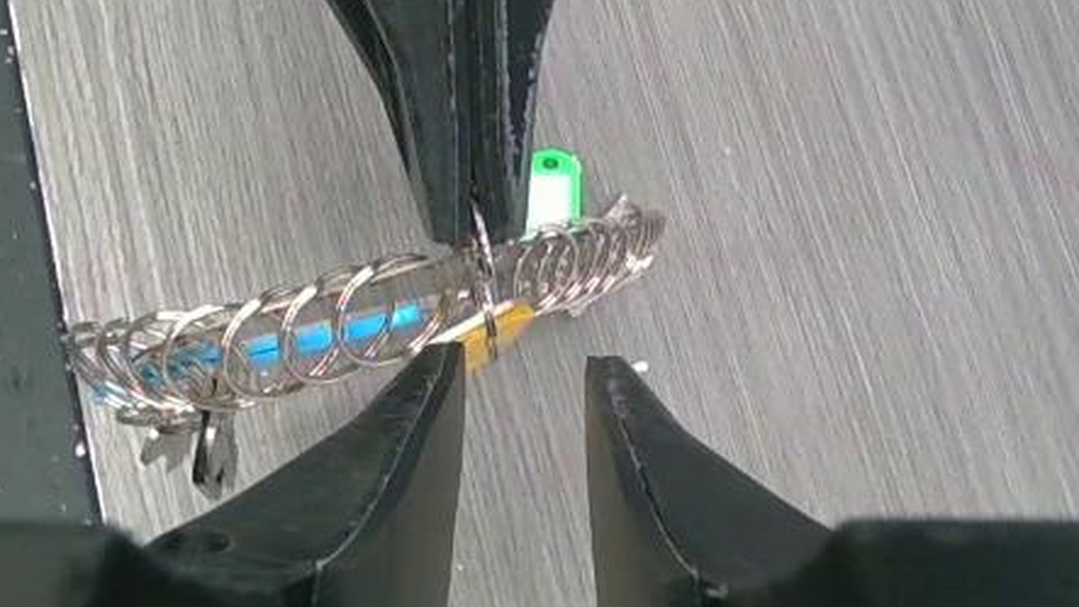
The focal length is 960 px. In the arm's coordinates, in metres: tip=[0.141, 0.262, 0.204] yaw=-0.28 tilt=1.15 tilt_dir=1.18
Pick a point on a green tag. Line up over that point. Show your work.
Green tag: pixel (558, 171)
Spot straight below the gripper: (388, 445)
Gap right in the picture ≈ 0.055 m
Gap up in the picture ≈ 0.099 m
Picture right, in the arm's axes = (cos(yaw), sin(yaw)) = (cos(-0.28), sin(-0.28)) = (0.961, -0.276)
Picture up, in the arm's axes = (-sin(yaw), cos(yaw)) = (0.276, 0.961)
Move = gap right * picture right + gap up * picture up = 0.055 * (0.961, -0.276) + 0.099 * (0.276, 0.961) = (0.080, 0.080) m
Goal = tip + move = (0.141, 0.262) + (0.080, 0.080) = (0.221, 0.342) m
Distance to move = sqrt(0.080^2 + 0.080^2) = 0.113 m
Already lined up (within 0.02 m)? 0.113 >= 0.02, so no
